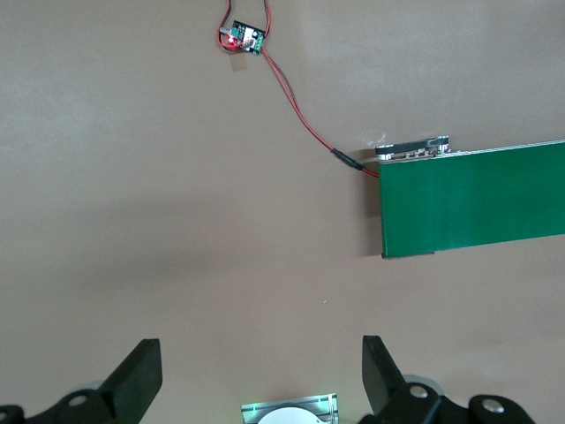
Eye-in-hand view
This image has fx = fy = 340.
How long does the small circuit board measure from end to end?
5.2 centimetres.
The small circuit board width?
3.2 centimetres.
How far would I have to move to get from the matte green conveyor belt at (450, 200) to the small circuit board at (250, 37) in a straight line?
39.1 centimetres.
